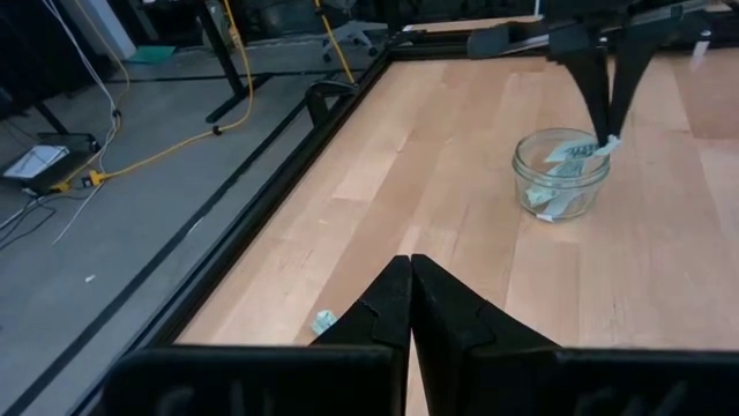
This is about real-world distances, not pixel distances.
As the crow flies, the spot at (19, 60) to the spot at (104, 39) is 0.91 m.
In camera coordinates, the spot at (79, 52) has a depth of 3.60 m.
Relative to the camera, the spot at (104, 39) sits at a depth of 3.98 m.
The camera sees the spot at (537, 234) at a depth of 0.31 m.
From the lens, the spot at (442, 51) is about 0.60 m away.
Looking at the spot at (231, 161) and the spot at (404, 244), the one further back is the spot at (231, 161).
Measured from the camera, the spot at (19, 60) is 3.26 m away.
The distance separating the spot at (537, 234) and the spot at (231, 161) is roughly 2.25 m.
